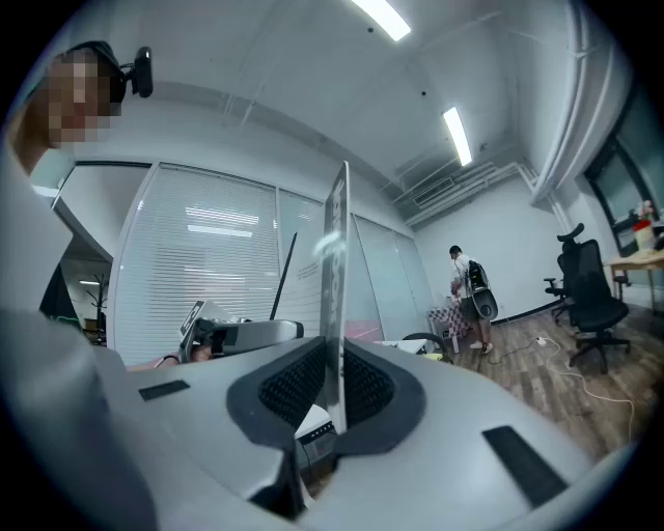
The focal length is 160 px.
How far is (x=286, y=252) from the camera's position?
4.265 feet

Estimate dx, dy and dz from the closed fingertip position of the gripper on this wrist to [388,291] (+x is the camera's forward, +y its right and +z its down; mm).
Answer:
(1940, 779, 346)

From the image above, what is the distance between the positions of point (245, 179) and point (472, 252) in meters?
4.088

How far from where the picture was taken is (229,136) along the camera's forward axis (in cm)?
125.6

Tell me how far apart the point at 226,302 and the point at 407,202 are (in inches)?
161.20

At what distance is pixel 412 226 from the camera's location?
3778 mm

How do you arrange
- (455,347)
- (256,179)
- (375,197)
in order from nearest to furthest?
(256,179)
(455,347)
(375,197)

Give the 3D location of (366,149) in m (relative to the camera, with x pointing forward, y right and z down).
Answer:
(2.253, 0.582, -1.880)

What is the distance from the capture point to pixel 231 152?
122.9 cm

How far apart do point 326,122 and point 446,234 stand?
10.906 feet

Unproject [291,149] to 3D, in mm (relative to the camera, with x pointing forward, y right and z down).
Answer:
(1834, -554, -1537)

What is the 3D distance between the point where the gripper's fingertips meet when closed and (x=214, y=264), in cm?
111.4

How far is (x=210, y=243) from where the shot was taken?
0.931 meters

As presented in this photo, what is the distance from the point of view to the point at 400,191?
3382 mm

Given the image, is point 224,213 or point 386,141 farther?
point 386,141

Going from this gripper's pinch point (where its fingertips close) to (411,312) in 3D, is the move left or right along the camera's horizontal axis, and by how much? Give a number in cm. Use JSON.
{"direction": "right", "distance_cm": 126.6}

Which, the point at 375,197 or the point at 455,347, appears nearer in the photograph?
the point at 455,347

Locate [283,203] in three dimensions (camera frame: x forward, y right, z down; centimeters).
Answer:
(146.4, -47.4, -58.3)

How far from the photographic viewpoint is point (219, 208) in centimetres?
104.2

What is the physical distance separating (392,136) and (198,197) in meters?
2.748

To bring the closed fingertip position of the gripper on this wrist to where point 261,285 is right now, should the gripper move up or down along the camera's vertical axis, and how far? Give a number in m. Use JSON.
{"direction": "down", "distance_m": 0.113}

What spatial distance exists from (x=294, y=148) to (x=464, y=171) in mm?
3397

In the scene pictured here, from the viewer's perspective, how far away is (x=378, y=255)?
2.206 metres

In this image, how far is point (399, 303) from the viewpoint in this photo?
6.992ft

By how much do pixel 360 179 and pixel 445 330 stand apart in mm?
3607

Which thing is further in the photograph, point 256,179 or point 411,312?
point 411,312

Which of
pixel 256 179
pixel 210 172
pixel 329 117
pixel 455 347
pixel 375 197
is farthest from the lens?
pixel 375 197
